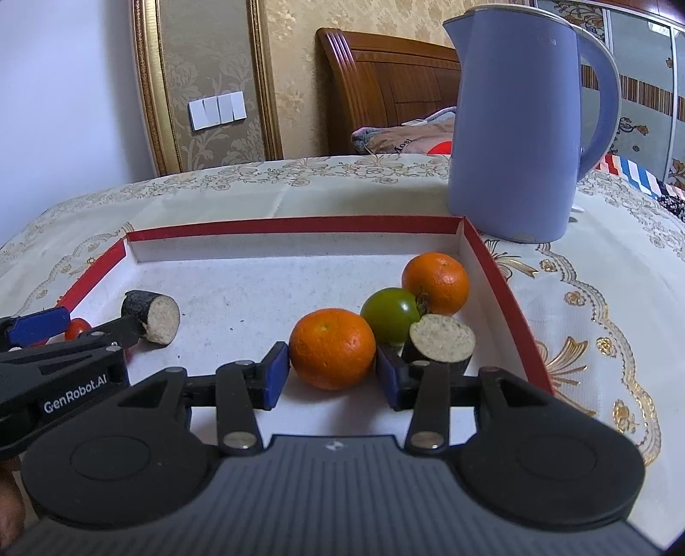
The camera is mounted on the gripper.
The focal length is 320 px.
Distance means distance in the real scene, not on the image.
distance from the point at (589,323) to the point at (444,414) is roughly 20 centimetres
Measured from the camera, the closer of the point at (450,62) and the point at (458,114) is the point at (458,114).
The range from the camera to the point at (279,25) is 85 centimetres.
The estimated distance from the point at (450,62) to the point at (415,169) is 137 centimetres.
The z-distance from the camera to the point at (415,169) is 47 centimetres.
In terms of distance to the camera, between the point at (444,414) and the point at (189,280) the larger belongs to the point at (189,280).
